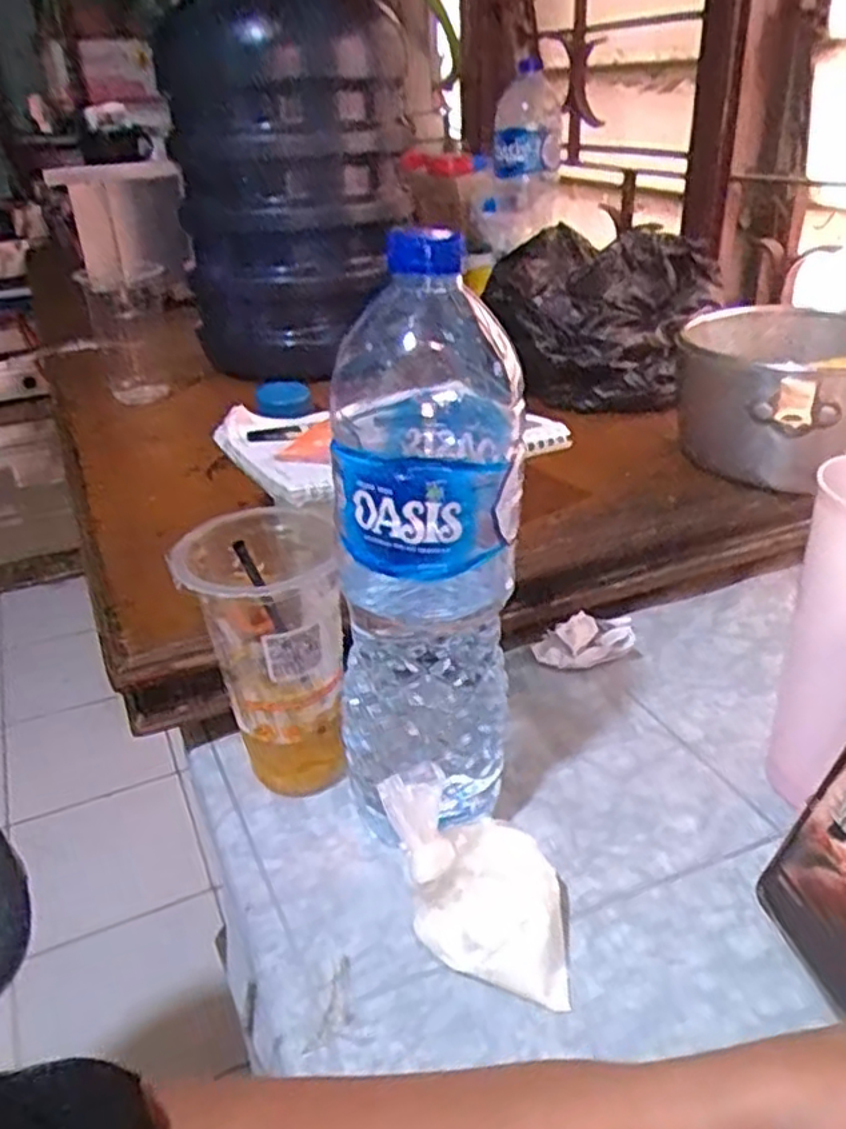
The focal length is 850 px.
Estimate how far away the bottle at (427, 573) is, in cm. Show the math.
Edge pixels: (396, 230), (396, 843)
Real size ≈ 29.7 cm
Size in pixels = 843 − 230 = 613 px
Depth = focal length × real size ÷ size in pixels = 850 × 29.7 ÷ 613 = 41.2 cm
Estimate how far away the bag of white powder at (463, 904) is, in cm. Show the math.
Edge pixels: (385, 780), (567, 1012)
Real size ≈ 14.0 cm
Size in pixels = √((567 − 385)² + (1012 − 780)²) = 295 px
Depth = focal length × real size ÷ size in pixels = 850 × 14.0 ÷ 295 = 40.3 cm
